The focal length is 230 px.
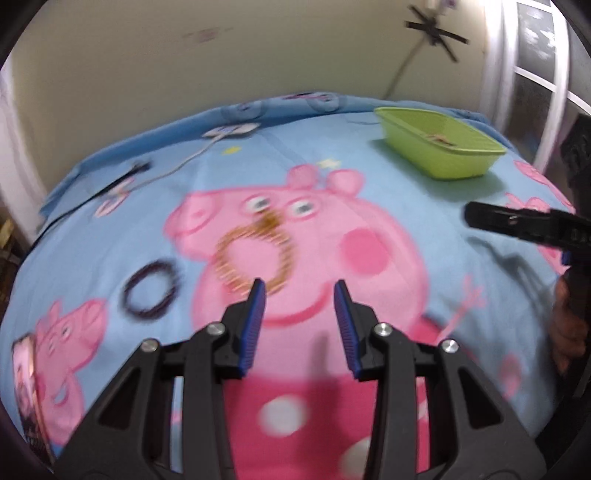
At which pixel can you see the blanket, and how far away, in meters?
(418, 237), 0.180 meters

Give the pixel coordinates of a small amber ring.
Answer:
(270, 219)

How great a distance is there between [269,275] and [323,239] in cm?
5.3

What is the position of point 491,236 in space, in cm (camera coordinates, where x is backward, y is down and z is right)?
(-17.3, 0.2, 19.9)

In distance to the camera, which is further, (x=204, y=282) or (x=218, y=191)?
(x=218, y=191)

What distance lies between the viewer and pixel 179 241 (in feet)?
0.623

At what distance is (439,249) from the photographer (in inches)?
6.65

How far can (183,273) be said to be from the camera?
6.52 inches

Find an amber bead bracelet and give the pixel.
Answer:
[254, 258]

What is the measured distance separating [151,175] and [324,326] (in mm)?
330

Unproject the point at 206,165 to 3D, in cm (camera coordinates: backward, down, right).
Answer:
(-29.2, -9.6, -12.9)

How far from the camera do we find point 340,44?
1.093ft

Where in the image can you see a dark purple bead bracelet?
[149,291]

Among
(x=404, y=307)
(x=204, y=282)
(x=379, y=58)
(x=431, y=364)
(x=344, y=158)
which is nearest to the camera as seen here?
(x=431, y=364)

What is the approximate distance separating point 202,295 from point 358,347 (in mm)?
120

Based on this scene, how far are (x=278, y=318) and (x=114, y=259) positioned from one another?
0.591ft

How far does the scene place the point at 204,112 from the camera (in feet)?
1.198

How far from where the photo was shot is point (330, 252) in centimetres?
17.6

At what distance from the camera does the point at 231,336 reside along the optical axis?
0.076 meters

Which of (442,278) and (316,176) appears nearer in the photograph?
(442,278)

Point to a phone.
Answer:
[28,373]

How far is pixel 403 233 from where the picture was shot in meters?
0.184
